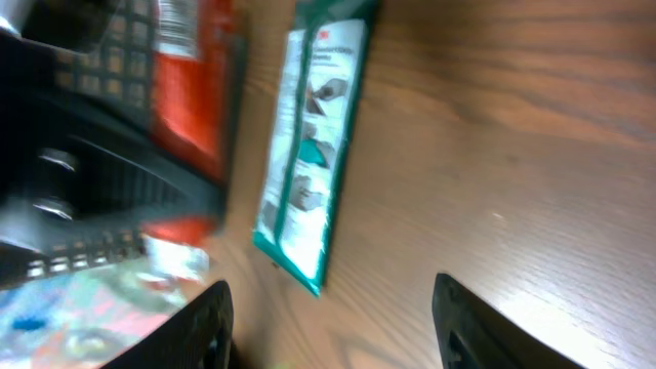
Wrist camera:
Depth estimate for the spot at pixel column 373, row 195, please. In mm, please.
285 mm
how far away is the spot at pixel column 346, row 202 from the camera in this shot
In mm, please.
311 mm
Is the spot at pixel column 35, row 165 at a shallower depth than the spot at pixel column 483, row 162? True or false?
true
what is distance of the spot at pixel column 485, row 134 to the camera
In mm, please.
210 mm
